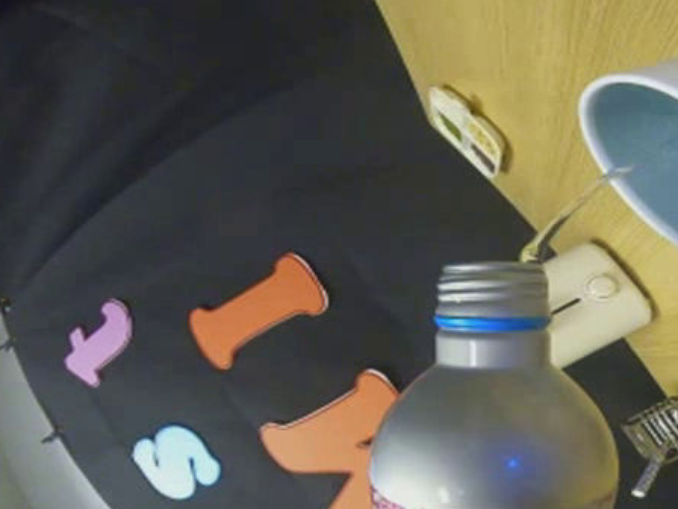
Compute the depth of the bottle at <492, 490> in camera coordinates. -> 0.083 m.
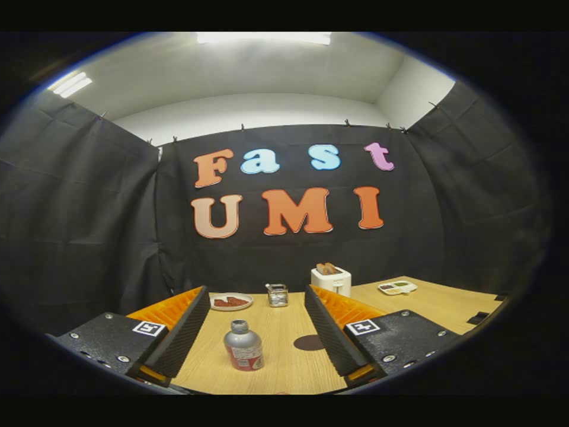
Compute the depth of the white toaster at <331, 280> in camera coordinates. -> 0.663 m.
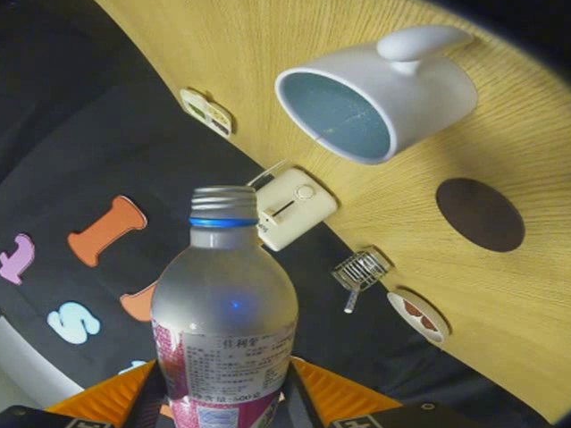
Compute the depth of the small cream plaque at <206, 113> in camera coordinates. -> 0.582 m.
